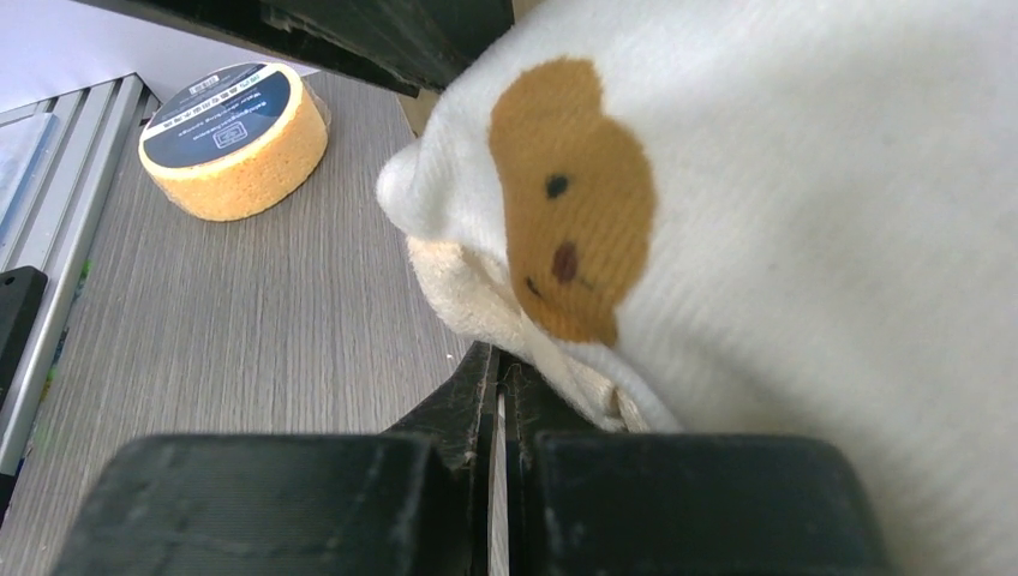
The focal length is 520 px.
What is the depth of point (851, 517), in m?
0.03
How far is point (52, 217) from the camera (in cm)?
35.5
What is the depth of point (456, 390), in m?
0.10
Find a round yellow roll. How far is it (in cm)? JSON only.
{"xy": [234, 137], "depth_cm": 29.8}
